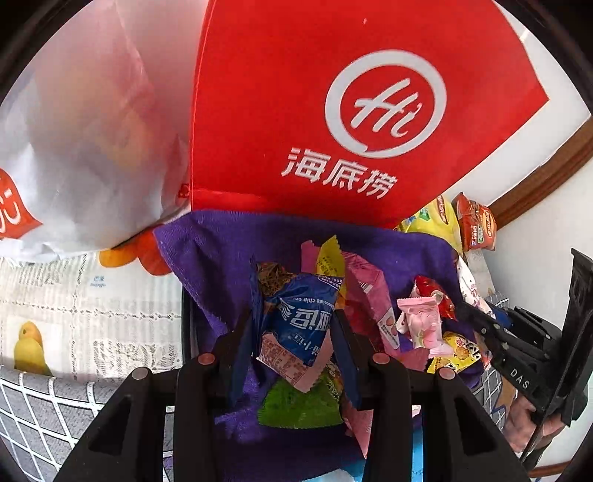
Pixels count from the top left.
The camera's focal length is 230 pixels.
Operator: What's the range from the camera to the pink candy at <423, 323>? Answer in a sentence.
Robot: The camera is 0.182 metres from the pink candy at <423, 323>.
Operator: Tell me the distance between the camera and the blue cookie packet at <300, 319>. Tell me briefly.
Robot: 0.110 metres.
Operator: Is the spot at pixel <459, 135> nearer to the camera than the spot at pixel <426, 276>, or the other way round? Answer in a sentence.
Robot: The spot at pixel <459, 135> is closer.
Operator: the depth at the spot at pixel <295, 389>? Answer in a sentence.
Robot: I'd estimate 0.126 metres.
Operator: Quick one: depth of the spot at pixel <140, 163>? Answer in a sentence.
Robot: It's about 0.121 metres away.
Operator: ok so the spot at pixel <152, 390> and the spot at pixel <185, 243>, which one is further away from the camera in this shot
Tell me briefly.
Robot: Farther: the spot at pixel <185, 243>
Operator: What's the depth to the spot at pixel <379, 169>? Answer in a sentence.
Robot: That's 0.158 metres.
